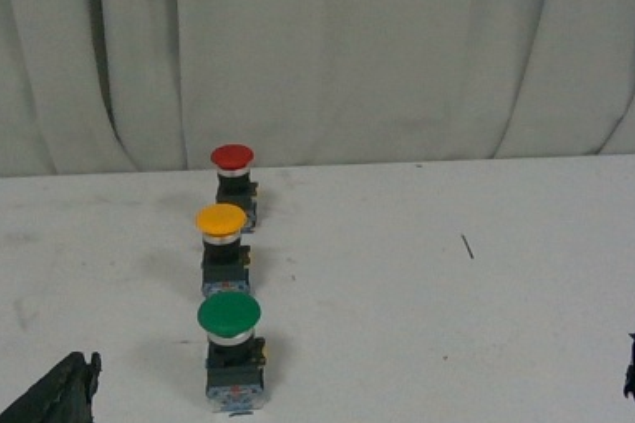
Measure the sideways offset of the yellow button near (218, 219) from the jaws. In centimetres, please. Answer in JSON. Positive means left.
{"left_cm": 5.8}
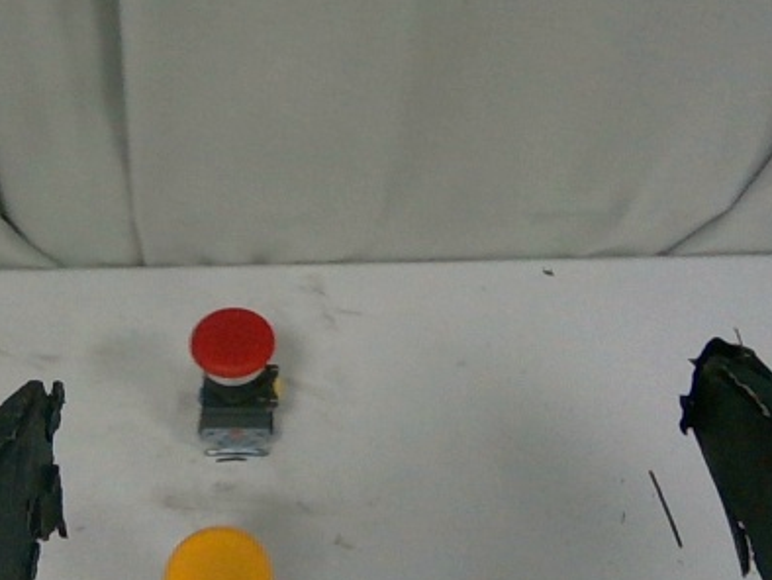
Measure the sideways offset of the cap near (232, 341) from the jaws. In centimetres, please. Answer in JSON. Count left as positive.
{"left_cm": 3.0}
